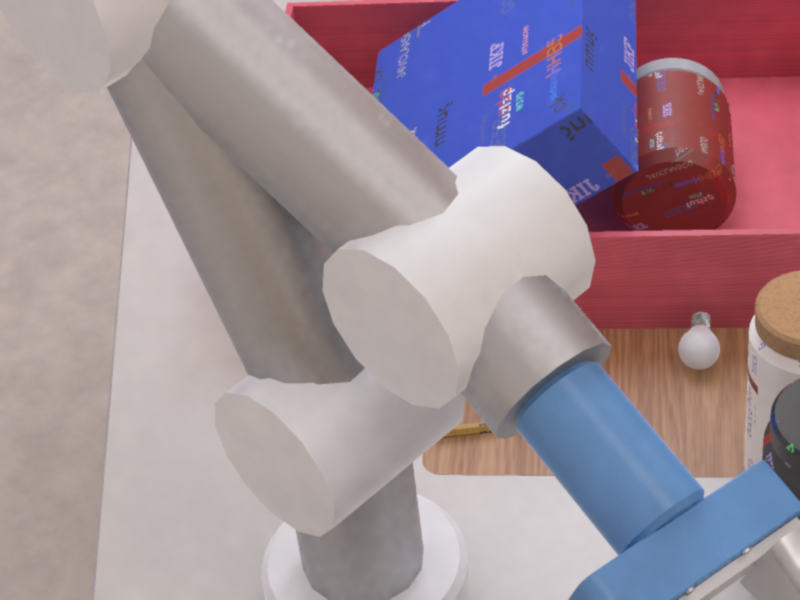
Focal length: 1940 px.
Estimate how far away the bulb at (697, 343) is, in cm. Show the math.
True size ~ 2.8 cm
Endpoints: (691, 324), (705, 368)
Apparent size = sqrt((705 - 691)**2 + (368 - 324)**2) = 46 px
Depth = focal length * true size / apparent size = 1940 * 2.8 / 46 = 118.1 cm
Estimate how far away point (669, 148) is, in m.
1.198
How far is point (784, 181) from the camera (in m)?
1.284
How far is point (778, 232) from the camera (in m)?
1.138
